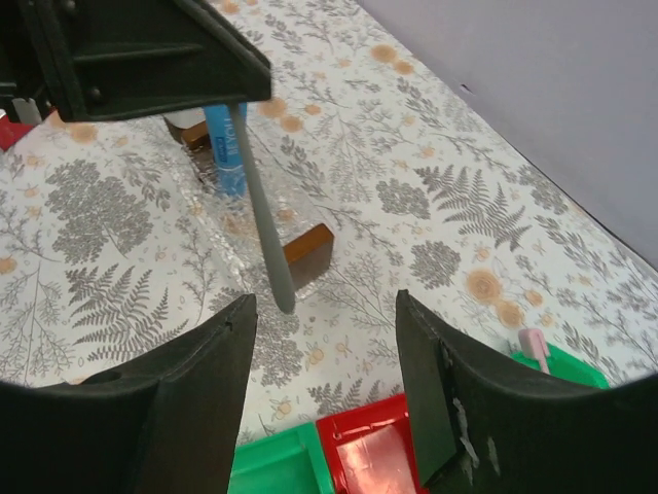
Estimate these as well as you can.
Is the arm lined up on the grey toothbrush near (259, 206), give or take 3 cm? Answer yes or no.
No.
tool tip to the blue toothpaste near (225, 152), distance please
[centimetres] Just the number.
28.9
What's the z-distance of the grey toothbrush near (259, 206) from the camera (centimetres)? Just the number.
23.1
